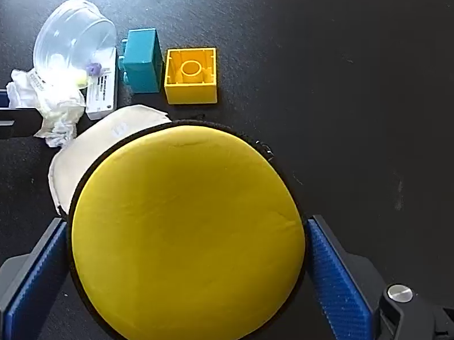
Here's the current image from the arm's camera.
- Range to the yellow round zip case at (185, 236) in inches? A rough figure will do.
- ~4 in
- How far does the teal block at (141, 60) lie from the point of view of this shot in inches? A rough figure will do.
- ~8 in
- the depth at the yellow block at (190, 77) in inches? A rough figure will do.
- ~8 in
